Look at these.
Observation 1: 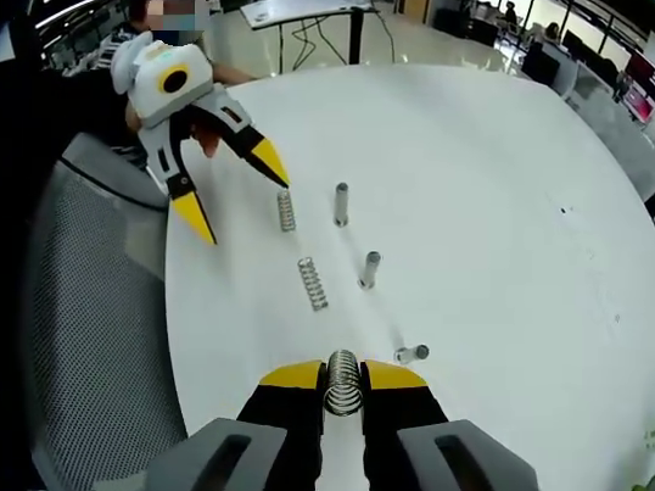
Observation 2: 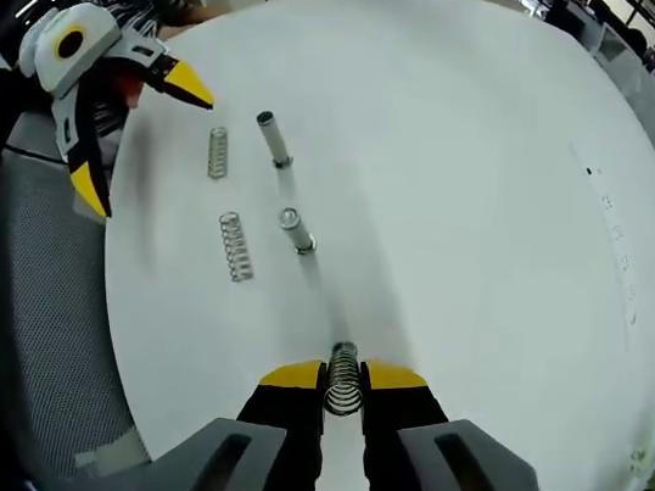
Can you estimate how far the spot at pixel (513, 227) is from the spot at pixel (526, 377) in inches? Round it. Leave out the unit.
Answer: 5
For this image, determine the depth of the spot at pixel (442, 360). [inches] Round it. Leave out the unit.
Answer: 6
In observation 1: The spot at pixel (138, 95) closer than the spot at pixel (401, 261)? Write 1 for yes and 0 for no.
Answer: 1
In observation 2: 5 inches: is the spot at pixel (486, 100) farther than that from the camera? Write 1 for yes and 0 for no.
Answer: 1
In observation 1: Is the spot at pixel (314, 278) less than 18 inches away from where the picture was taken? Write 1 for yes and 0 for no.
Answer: 1
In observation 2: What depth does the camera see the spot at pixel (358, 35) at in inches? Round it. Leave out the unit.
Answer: 10
